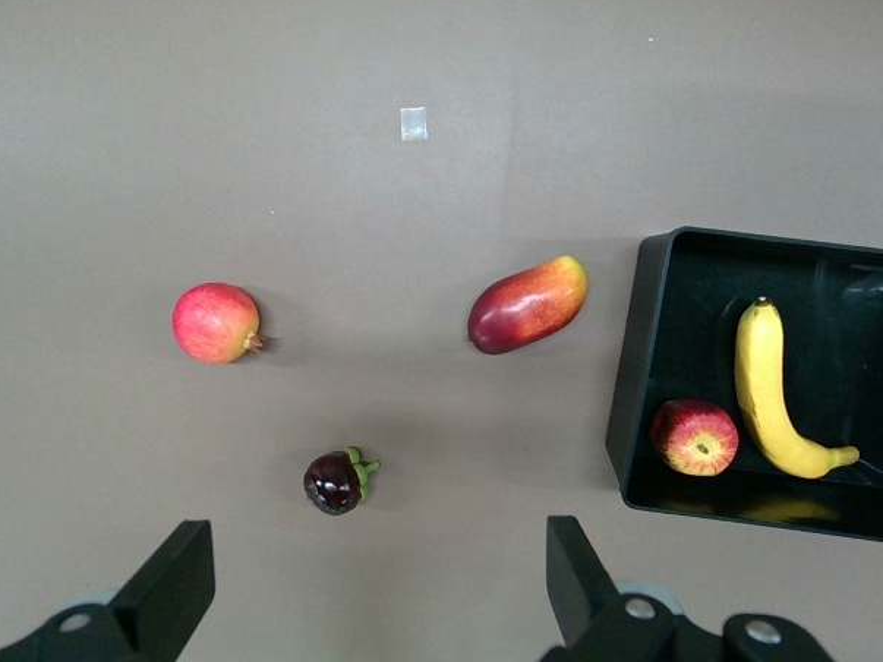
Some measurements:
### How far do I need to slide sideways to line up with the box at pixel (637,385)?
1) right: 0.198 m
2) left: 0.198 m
1

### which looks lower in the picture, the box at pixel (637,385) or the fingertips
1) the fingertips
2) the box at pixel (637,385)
1

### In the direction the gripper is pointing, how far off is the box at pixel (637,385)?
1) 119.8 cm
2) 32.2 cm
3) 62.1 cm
2

